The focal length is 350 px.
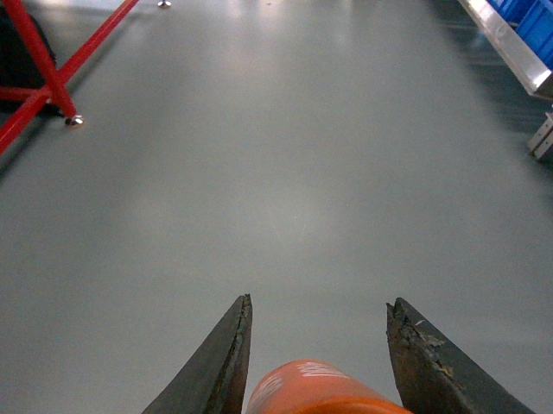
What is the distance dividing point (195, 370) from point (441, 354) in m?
0.052

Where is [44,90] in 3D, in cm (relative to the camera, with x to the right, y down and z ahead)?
(-101.4, -54.2, 147.6)

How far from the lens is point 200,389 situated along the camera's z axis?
0.066 m

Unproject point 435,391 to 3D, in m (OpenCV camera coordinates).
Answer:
(0.031, 0.036, 0.070)

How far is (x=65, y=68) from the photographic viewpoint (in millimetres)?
1622

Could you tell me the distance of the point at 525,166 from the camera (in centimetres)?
161.9

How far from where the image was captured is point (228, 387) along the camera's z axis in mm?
75

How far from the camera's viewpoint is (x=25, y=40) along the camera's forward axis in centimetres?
127.2

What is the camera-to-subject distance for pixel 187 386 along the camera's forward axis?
0.068 meters

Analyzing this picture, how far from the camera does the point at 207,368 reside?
0.070 m

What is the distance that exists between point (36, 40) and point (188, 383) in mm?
1669

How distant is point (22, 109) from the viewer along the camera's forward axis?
4.545 ft

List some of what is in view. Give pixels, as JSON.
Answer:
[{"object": "orange cap", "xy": [315, 389]}]
